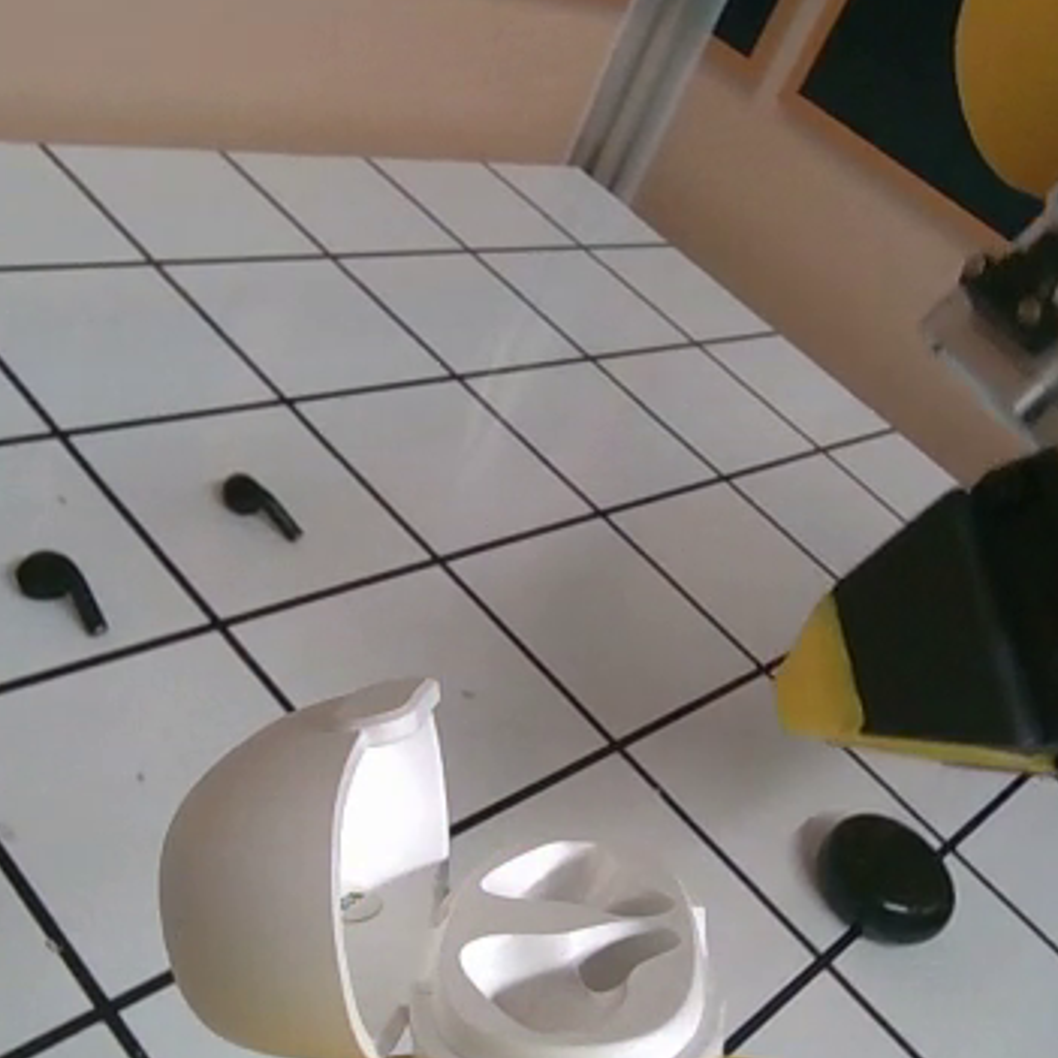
Q1. how far is the black earbud at pixel (43, 577) from the black round disc at pixel (881, 872) in real life
Use cm.
A1. 28.6 cm.

Q2. Does a 7 cm opening suffice to grasp the black round disc at pixel (881, 872) across its width? Yes or no?
A2. Yes.

Q3. Which is closer to where the photo was taken from, the black round disc at pixel (881, 872) or the lid at pixel (305, 851)?
A3. The lid.

